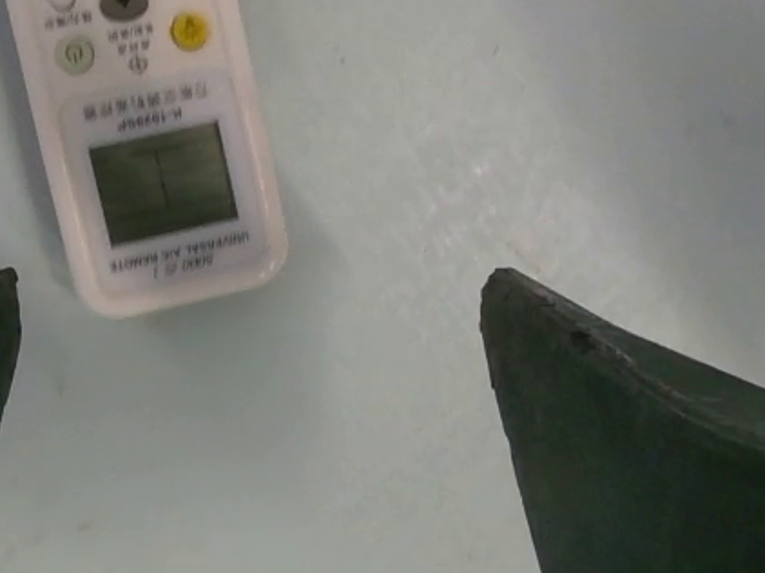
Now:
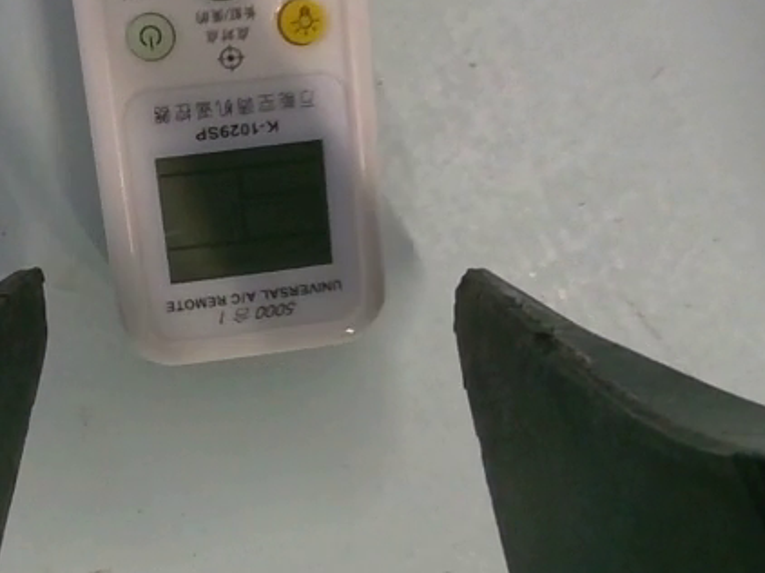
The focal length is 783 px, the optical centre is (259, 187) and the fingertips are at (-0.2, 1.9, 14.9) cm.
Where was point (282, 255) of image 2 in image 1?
[198, 215]
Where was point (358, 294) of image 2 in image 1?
[263, 244]
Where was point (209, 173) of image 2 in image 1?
[132, 156]
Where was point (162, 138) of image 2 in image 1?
[92, 132]
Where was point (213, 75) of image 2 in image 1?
[125, 79]
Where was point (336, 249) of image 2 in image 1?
[240, 206]
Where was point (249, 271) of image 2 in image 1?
[172, 230]
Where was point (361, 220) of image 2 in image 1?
[257, 181]
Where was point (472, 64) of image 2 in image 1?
[342, 60]
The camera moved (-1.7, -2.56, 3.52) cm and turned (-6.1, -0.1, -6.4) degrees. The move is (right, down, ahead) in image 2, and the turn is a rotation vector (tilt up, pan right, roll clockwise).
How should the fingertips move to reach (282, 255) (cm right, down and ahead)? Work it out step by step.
Match in image 1: (198, 215)
Lens distortion: small
Without the rotation = (198, 215) rotated by (6.1, 0.1, 6.4) degrees = (201, 125)
Shift in y = 125 − 255 = -130 px
Pixels from centre = 125 − 187 = -62 px
Depth = (focal length × move down − pixels from centre × move ahead) / shift = (783 × (-2.56) − (-62) × 3.52) / (-130) = (-2004.48 − (-218.24)) / (-130) = -1786.24 / (-130) = 13.7 cm
Right of the camera = (x − centre x) × depth / focal length = (282 − 259) × 13.7 / 783 = 0.4 cm
Down from the camera = (y − centre y) × depth / focal length = (255 − 187) × 13.7 / 783 = 1.2 cm
Offset = (right, down, depth) − fingertips = (0.4, 1.2, 13.7) − (-0.2, 1.9, 14.9) = (0.6, -0.7, -1.2) cm
Is that point where the fingertips would close? maybe
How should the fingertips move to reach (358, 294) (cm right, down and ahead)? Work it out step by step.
Match in image 1: (263, 244)
Lens distortion: small
Without the rotation = (263, 244) rotated by (6.1, 0.1, 6.4) degrees = (263, 161)
Shift in y = 161 − 294 = -133 px
Pixels from centre = 161 − 187 = -26 px
Depth = (focal length × move down − pixels from centre × move ahead) / shift = (783 × (-2.56) − (-26) × 3.52) / (-133) = (-2004.48 − (-91.52)) / (-133) = -1912.96 / (-133) = 14.4 cm
Right of the camera = (x − centre x) × depth / focal length = (358 − 259) × 14.4 / 783 = 1.8 cm
Down from the camera = (y − centre y) × depth / focal length = (294 − 187) × 14.4 / 783 = 2.0 cm
Offset = (right, down, depth) − fingertips = (1.8, 2.0, 14.4) − (-0.2, 1.9, 14.9) = (2.0, 0.1, -0.5) cm
Is that point where the fingertips would close? yes
